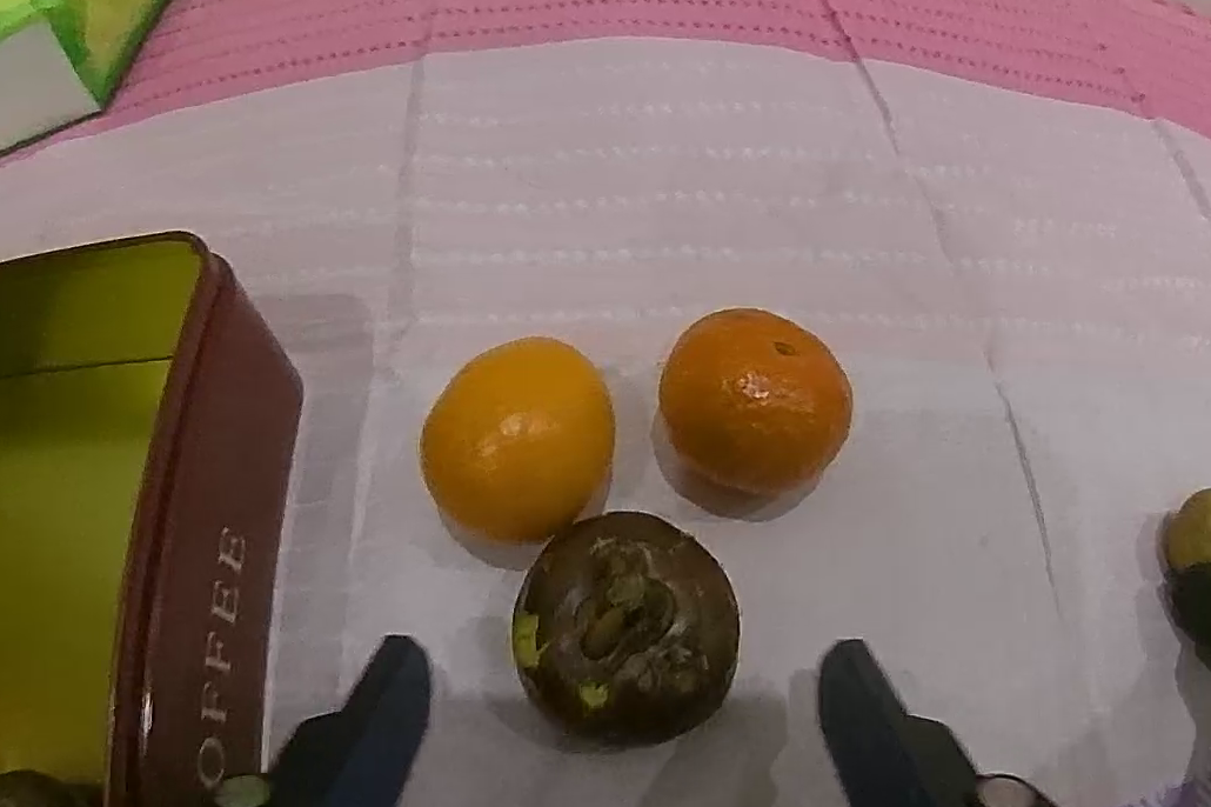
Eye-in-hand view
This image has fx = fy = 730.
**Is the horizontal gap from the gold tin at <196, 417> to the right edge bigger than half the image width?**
yes

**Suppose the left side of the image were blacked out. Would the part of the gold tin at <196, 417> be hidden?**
yes

